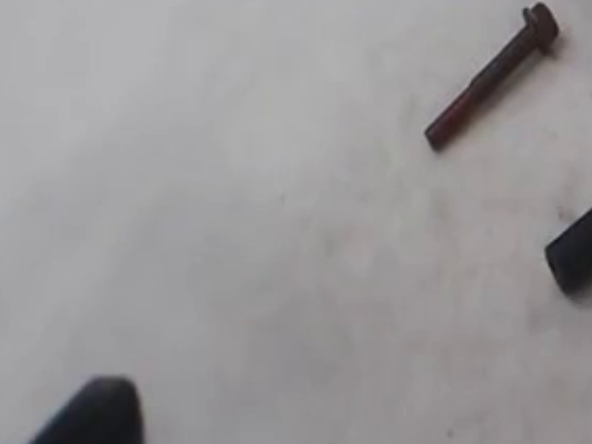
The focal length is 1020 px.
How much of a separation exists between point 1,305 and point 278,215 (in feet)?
0.42

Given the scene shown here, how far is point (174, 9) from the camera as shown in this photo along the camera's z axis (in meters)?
0.49

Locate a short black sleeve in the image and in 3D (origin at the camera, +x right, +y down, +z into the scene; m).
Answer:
(588,244), at (0.103, 0.008, 0.367)

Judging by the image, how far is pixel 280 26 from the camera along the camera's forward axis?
0.47 metres

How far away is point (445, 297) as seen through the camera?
1.289 feet

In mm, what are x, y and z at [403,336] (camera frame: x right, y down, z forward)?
(40, 43, 394)

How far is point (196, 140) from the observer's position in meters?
0.46

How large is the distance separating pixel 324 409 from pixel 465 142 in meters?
0.12

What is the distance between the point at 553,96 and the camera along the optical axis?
0.41 m

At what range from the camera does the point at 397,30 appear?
1.467 feet

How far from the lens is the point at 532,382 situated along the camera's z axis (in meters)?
0.37

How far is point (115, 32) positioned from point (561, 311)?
0.820 ft

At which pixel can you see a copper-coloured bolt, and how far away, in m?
(488,78), 0.417 m

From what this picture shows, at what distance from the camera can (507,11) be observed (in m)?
0.43

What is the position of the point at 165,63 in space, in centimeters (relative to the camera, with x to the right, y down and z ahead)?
(-5.9, -7.2, 48.2)

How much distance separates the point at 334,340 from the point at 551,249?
90 mm
